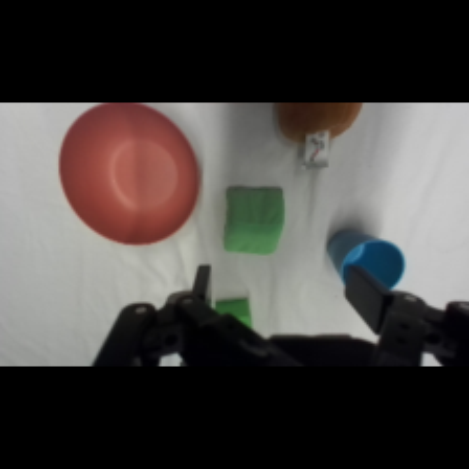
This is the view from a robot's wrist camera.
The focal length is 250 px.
To give the green block @ (256,216) more sideways clearance from the blue cup, which way should the green block @ (256,216) be slid in the image, left or right?
left
If the gripper is at the image centre, which way, right or left, must it move in the image to reach the blue cup?
right
